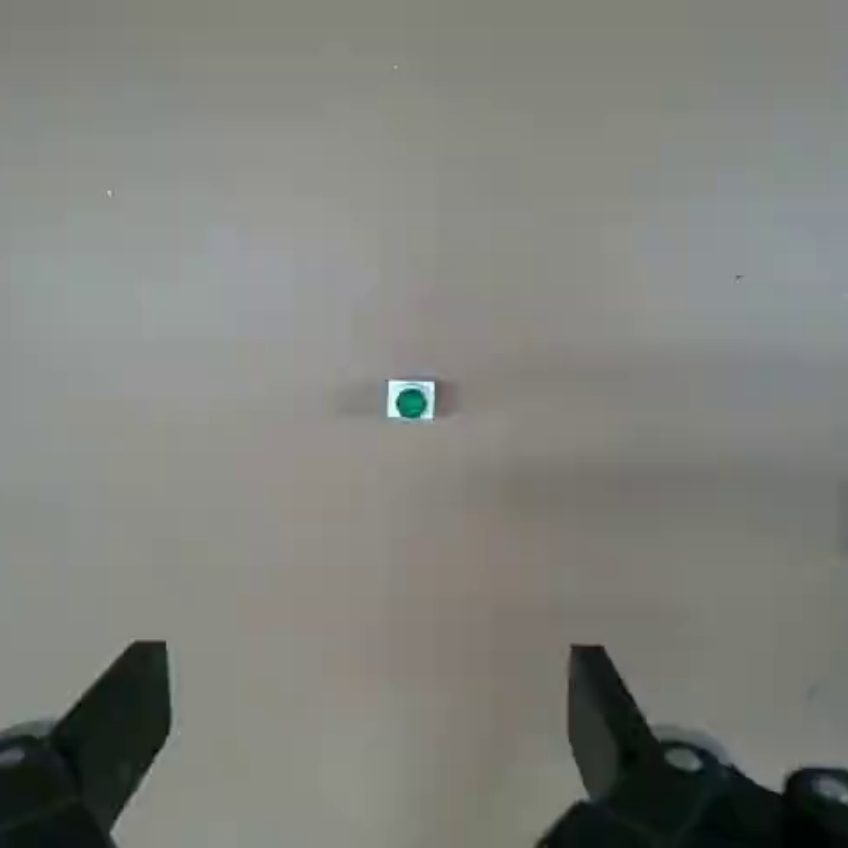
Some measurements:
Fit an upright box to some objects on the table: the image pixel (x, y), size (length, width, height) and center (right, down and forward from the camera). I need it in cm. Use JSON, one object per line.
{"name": "white cube with green button", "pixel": [407, 400], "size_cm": [3.5, 2.8, 7.5], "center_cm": [-0.9, -2.2, 56.0]}

